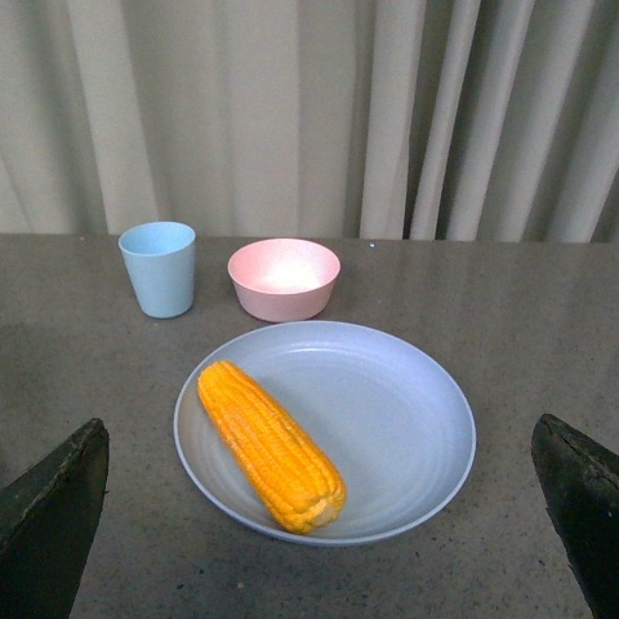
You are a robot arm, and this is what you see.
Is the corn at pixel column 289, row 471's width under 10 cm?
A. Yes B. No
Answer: A.
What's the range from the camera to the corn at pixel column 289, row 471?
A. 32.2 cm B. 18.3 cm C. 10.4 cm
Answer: A.
